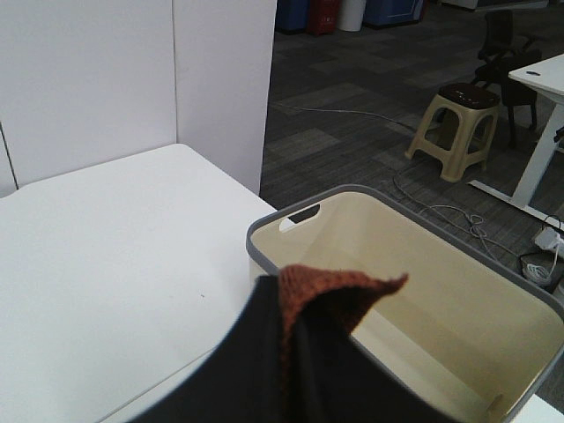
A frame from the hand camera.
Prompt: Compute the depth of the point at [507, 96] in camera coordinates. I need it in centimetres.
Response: 271.1cm

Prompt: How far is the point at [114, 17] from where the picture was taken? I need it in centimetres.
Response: 94.1cm

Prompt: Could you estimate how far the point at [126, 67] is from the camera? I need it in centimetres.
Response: 101.6cm

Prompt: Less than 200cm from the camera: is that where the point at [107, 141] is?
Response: yes

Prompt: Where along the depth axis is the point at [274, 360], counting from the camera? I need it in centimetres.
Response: 7.9cm

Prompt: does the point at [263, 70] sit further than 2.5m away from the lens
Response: no

